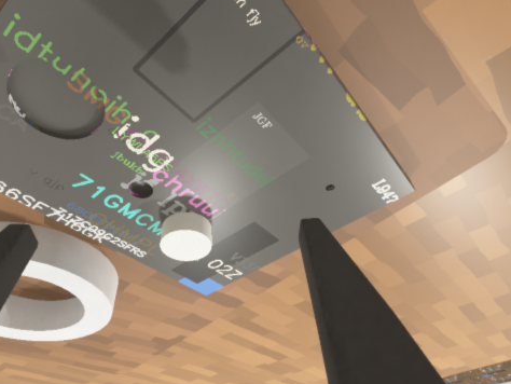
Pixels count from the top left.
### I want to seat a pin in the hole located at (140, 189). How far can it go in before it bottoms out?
About 0.5 cm

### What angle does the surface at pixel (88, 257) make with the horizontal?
About 90°

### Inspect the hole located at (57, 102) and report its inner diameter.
About 3.7 cm

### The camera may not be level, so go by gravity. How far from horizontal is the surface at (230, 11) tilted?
About 0°

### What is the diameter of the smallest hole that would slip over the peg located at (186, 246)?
About 2.8 cm

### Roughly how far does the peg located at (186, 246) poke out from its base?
About 1.2 cm

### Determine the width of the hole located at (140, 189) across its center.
About 1.2 cm

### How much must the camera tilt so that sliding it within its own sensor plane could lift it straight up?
About 45°

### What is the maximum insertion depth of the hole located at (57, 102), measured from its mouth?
About 0.3 cm

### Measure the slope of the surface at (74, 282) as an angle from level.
About 1°

